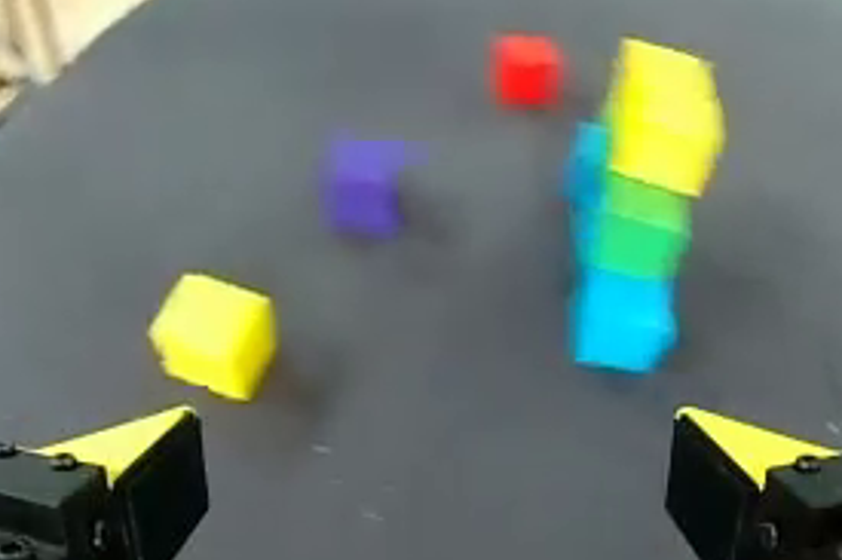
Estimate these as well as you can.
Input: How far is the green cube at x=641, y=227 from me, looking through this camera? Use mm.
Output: 239
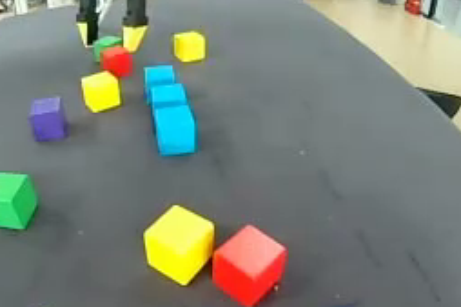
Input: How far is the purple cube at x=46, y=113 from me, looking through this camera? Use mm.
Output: 328
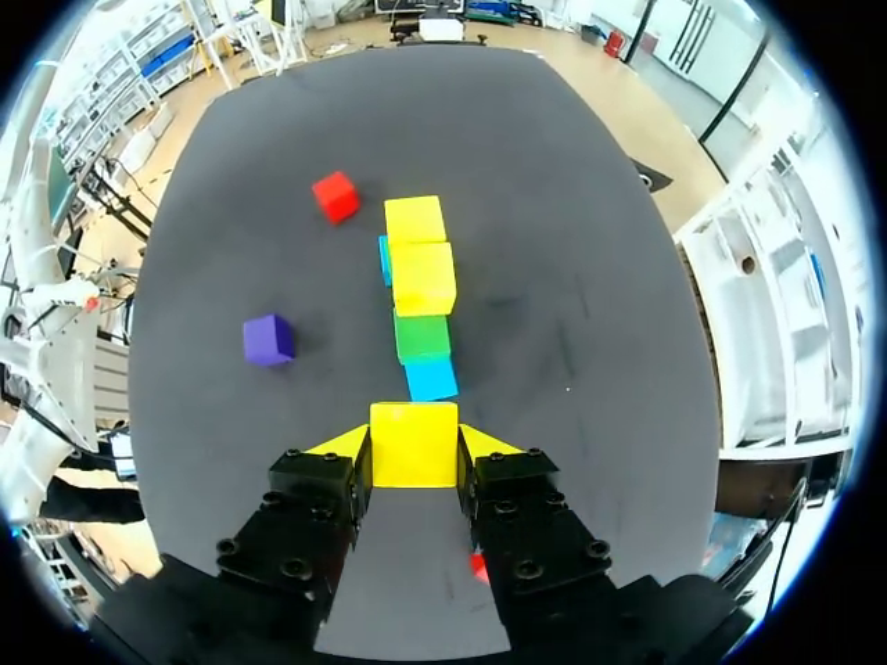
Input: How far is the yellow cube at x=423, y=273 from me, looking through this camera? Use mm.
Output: 140
